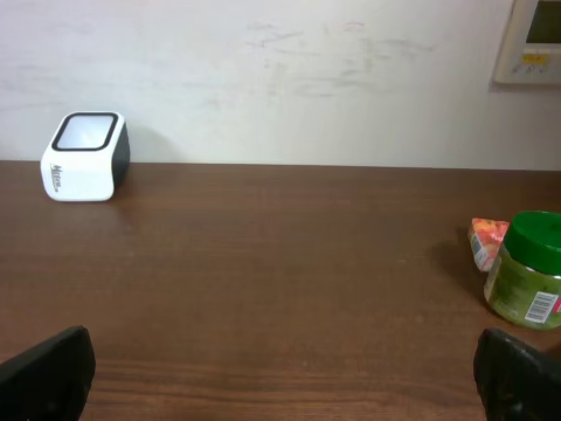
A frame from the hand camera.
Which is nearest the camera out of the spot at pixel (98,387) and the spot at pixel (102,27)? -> spot at pixel (98,387)
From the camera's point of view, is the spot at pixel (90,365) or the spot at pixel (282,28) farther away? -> spot at pixel (282,28)
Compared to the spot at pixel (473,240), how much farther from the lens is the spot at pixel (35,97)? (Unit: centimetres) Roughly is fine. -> 16
